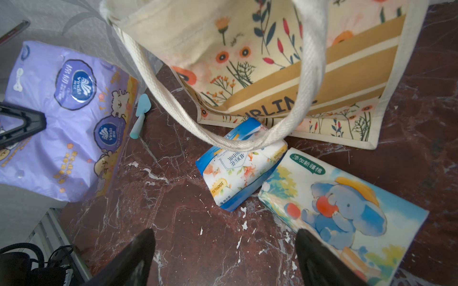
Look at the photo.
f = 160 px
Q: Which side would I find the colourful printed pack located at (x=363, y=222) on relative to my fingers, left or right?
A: Right.
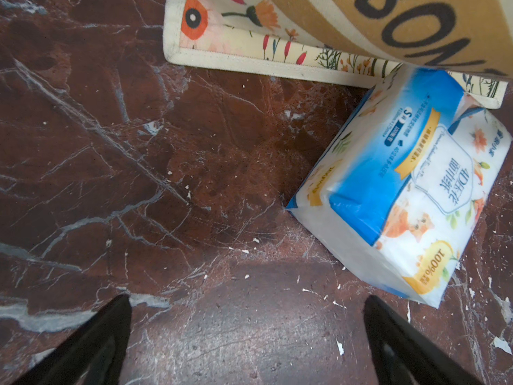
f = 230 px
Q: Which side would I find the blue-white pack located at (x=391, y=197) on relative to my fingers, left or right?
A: Right.
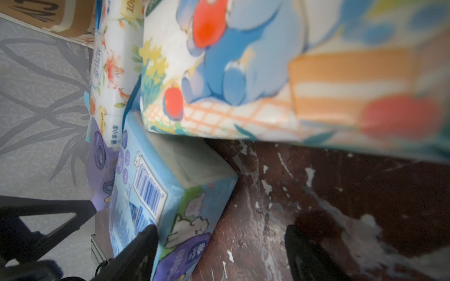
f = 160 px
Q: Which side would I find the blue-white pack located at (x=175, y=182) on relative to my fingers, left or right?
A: Left.
